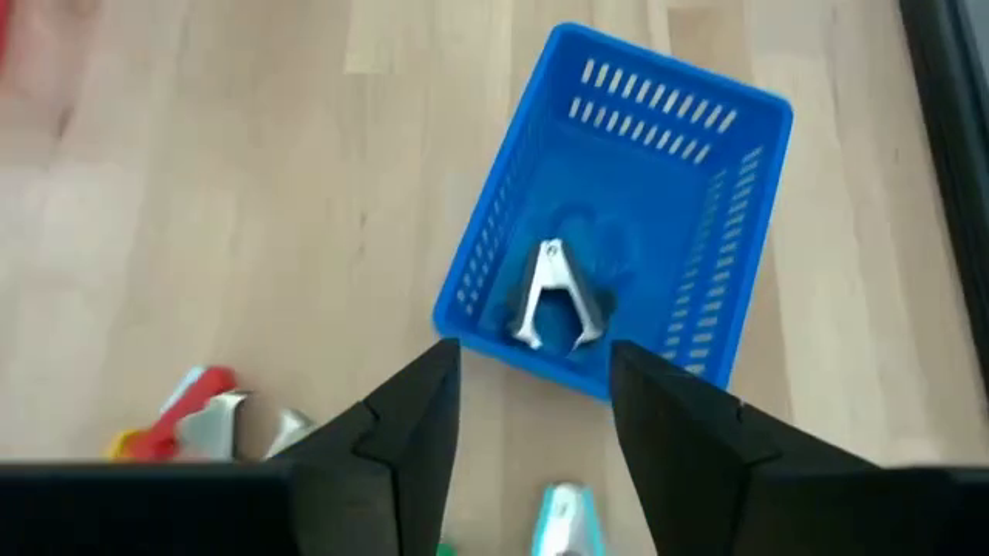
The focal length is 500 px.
Tell me if the blue basket seen at (620, 216) is on the right or left side of the gripper as shown in the photo.

Right

State whether the staple remover appears to the left or right of the gripper in the photo.

Right

